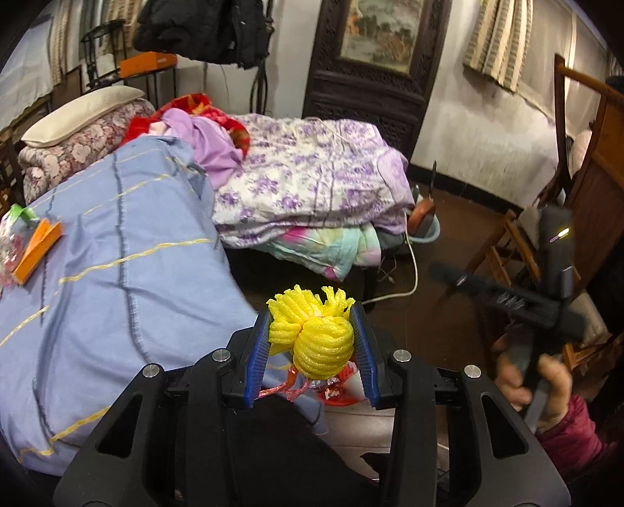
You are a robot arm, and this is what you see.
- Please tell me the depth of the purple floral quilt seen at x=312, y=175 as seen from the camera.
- 56.0 cm
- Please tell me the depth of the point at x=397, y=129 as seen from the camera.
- 102.4 cm
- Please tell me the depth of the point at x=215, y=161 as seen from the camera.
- 53.6 cm
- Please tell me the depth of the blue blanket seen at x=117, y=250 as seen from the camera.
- 19.8 cm
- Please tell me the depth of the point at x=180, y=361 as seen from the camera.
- 14.6 cm
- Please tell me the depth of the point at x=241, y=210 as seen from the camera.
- 51.9 cm
